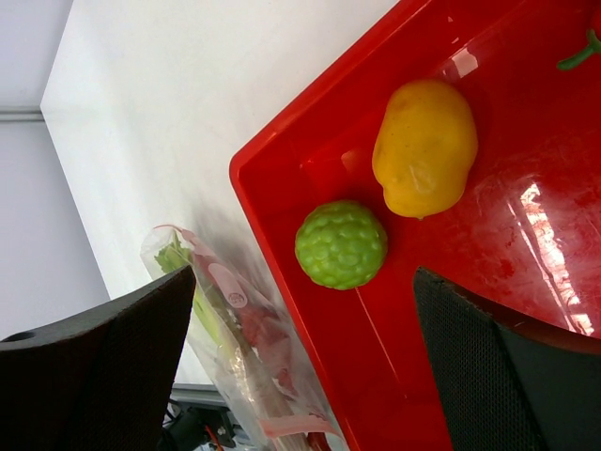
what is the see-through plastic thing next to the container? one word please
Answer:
bag
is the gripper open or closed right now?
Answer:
it's open
How much approach distance remains between the fingertips and the bumpy green fruit at column 340, row 242?
Answer:
93 mm
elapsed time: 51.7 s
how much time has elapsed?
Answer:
51.7 seconds have elapsed.
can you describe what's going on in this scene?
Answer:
a gripper is hovering over a shiny red tray on a white surface. in the tray there's a bumpy green item and a smooth yellow-orange one, with part of something red with a green stem at the right edge. a clear plastic bag with green and red things in it sits beside the tray.
